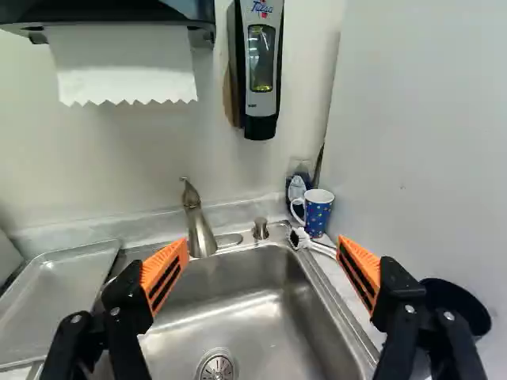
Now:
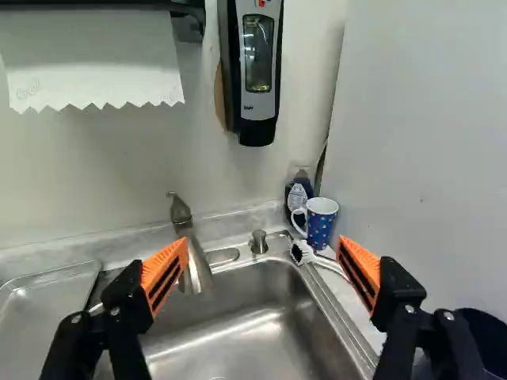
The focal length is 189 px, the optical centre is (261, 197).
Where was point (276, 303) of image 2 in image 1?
[274, 284]
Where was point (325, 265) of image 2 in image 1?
[320, 250]
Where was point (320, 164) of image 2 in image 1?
[319, 159]
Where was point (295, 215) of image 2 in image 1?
[294, 205]
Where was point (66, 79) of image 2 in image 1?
[105, 80]
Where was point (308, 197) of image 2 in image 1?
[307, 188]
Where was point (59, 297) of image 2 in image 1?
[84, 269]
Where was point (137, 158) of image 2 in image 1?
[154, 149]
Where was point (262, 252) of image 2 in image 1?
[263, 238]
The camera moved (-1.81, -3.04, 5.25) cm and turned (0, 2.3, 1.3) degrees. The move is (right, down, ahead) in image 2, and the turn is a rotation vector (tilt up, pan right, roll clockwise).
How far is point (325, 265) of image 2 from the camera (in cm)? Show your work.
In image 1: (320, 250)
Lens distortion: small
Corrected for the turn = (320, 250) rotated by (0, -2.3, -1.3) degrees = (313, 248)
Parallax in y = 248 - 265 = -17 px
Pixels from centre = 248 - 197 = 51 px
Depth = (focal length × move down - pixels from centre × move ahead) / parallax = (189 × (-3.04) - 51 × 5.25) / (-17) = (-574.56 - 267.75) / (-17) = -842.31 / (-17) = 49.5 cm
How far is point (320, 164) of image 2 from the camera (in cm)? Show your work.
In image 1: (319, 159)
Lens distortion: small
Corrected for the turn = (319, 159) rotated by (0, -2.3, -1.3) degrees = (310, 158)
Parallax in x = 310 - 320 = -10 px
Pixels from centre = 310 - 261 = 49 px
Depth = (focal length × move right - pixels from centre × move ahead) / parallax = (189 × (-1.81) - 49 × 5.25) / (-10) = (-342.09 - 257.25) / (-10) = -599.34 / (-10) = 59.9 cm
